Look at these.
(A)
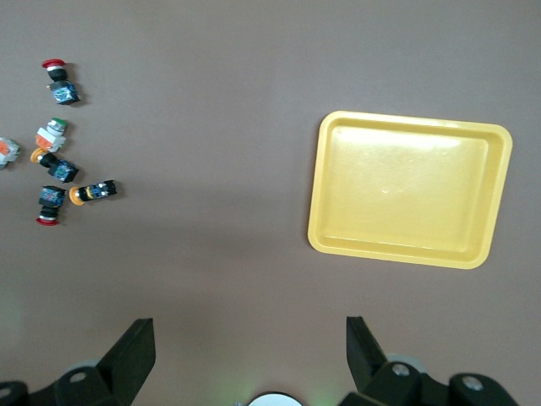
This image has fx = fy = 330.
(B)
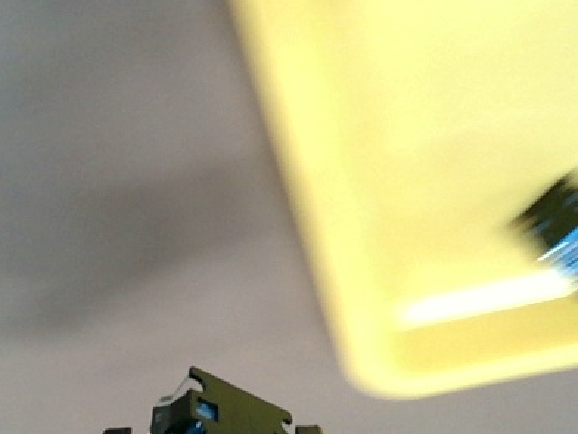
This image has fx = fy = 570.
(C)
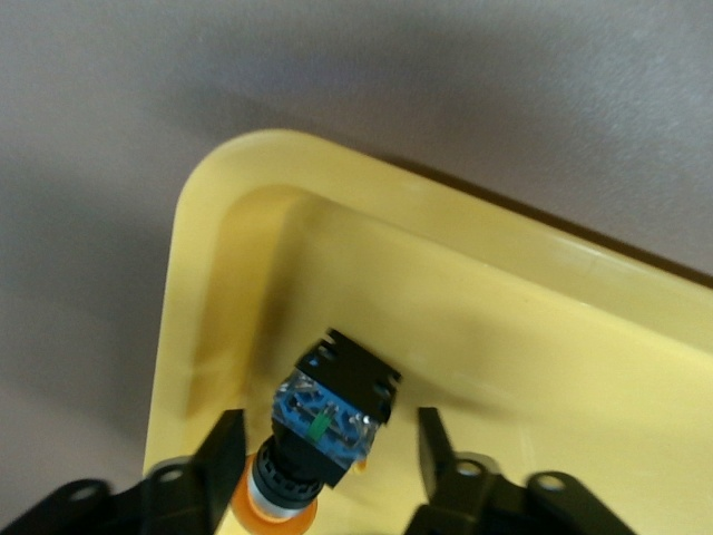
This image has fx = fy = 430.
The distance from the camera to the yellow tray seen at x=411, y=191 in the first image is 618 millimeters.
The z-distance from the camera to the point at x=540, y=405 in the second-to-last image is 371 millimeters.
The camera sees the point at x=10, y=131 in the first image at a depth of 676 millimeters.
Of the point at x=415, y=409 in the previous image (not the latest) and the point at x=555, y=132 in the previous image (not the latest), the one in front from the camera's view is the point at x=555, y=132 in the previous image (not the latest).
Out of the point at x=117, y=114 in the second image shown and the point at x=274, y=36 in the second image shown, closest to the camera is the point at x=274, y=36 in the second image shown.
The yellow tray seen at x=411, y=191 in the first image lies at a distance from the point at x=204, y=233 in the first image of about 414 millimeters.
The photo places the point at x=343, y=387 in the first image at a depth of 701 millimeters.
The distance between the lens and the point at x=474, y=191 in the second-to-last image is 269 millimeters.
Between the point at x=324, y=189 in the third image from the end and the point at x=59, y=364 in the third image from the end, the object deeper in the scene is the point at x=59, y=364 in the third image from the end.
